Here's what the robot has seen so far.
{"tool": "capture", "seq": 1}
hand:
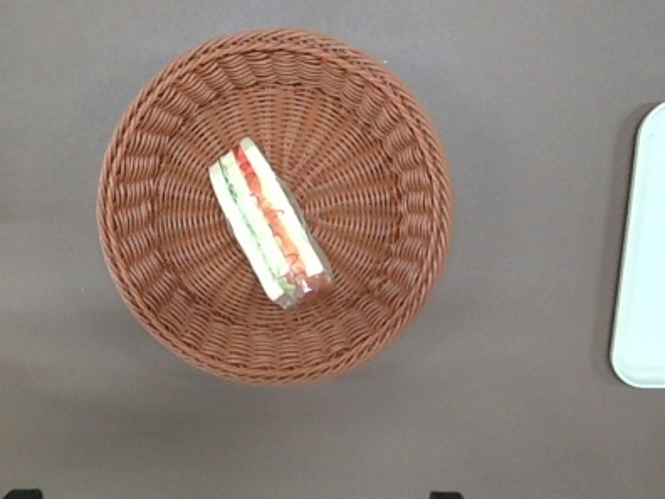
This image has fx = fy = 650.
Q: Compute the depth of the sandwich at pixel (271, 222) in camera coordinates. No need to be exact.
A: Estimated at 50 centimeters.
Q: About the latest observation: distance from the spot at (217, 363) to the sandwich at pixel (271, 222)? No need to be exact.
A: 14 centimeters or so.
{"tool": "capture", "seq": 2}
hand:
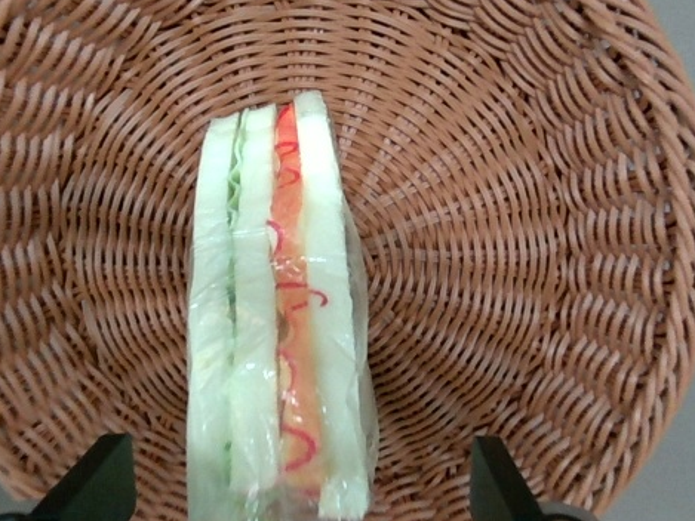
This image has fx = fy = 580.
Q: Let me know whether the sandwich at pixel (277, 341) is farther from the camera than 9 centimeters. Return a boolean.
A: true
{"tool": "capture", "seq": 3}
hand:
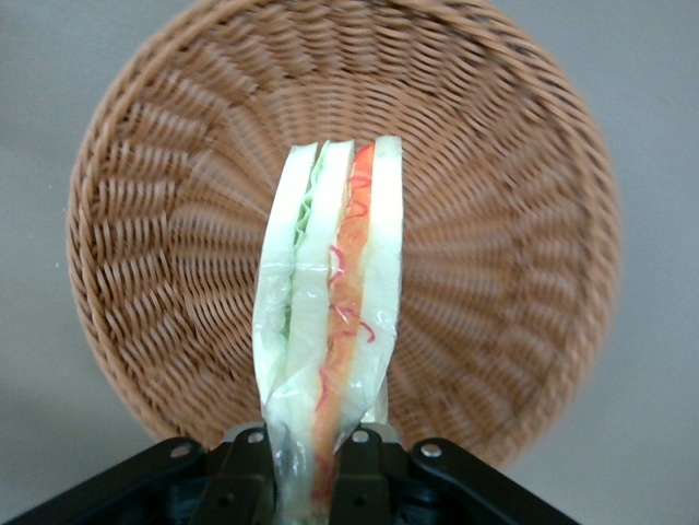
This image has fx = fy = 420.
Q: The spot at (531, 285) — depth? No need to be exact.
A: 25 centimeters, roughly.
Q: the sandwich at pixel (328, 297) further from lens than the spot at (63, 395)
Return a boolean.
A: false
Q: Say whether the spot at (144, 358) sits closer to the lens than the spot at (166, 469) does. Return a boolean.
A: false
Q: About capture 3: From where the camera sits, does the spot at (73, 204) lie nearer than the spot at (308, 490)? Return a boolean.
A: false
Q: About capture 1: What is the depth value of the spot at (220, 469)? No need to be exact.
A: 63 centimeters, roughly.
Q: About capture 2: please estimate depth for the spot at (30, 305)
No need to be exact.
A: It's about 24 centimeters away.
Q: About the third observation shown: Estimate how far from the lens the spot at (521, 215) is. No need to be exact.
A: That's 25 centimeters.
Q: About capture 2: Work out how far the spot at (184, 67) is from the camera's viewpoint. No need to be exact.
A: The camera is 24 centimeters from the spot at (184, 67).
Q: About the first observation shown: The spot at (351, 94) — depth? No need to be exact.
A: About 56 centimeters from the camera.
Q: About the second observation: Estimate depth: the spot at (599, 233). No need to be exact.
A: The camera is 23 centimeters from the spot at (599, 233).
